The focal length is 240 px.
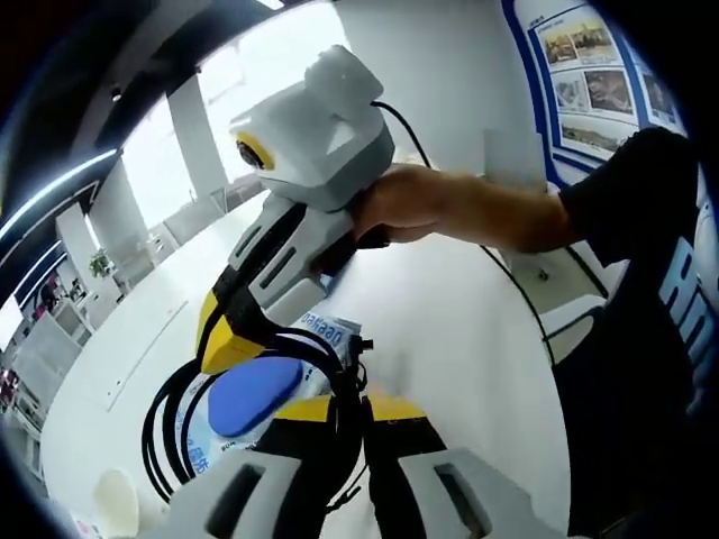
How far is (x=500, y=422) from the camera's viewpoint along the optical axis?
0.131 meters

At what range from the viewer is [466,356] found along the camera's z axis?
188mm

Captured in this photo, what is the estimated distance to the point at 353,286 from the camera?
31.3 centimetres

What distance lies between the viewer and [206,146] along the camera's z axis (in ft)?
6.761

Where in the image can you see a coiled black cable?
[169, 434]

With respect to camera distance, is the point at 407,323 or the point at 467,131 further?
the point at 467,131

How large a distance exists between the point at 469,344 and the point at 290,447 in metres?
0.185

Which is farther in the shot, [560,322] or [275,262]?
[560,322]

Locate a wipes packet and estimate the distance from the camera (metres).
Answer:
[253,399], 0.182 metres

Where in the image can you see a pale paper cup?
(111, 499)

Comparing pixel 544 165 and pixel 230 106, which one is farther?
pixel 230 106

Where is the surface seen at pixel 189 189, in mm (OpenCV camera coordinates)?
(-2276, -1307, 2466)

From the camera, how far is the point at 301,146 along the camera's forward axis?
0.085 m

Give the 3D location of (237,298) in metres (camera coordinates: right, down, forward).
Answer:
(-0.070, 0.008, 0.128)

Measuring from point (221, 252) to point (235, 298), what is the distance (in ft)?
1.918

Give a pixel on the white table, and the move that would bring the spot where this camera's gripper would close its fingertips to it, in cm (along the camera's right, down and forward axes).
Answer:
(472, 327), offset (11.6, -0.9, 8.8)

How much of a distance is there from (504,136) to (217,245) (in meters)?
1.706

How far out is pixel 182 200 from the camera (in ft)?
8.510

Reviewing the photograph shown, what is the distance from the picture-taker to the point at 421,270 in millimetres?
308

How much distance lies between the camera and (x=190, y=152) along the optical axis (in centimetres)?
212.3

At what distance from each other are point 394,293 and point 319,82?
23.8 cm
